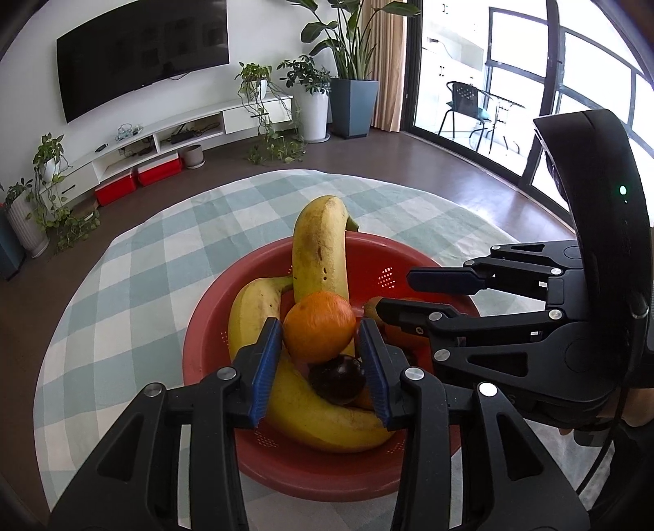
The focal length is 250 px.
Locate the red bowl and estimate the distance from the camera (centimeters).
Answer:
(310, 469), 9.2 centimeters

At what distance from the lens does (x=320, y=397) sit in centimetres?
12.1

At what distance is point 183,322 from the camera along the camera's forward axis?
212 millimetres

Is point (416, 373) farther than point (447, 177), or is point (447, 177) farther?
point (447, 177)

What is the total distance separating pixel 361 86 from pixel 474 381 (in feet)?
7.130

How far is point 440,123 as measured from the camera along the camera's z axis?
85.29 inches

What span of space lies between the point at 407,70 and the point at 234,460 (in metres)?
2.826

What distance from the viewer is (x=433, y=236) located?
0.980 ft

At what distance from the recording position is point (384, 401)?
6.7cm

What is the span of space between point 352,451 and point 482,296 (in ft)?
0.676

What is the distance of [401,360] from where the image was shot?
0.085 metres

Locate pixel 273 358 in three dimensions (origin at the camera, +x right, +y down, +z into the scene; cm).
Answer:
(-1.9, 4.0, 9.8)

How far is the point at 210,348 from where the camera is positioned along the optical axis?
147 mm

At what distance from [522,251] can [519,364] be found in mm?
92

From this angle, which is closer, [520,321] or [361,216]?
[520,321]

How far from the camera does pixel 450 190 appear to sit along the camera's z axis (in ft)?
4.670

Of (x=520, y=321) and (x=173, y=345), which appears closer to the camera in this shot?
(x=520, y=321)

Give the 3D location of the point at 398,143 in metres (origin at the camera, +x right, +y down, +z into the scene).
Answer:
(0.702, -1.046, 1.995)
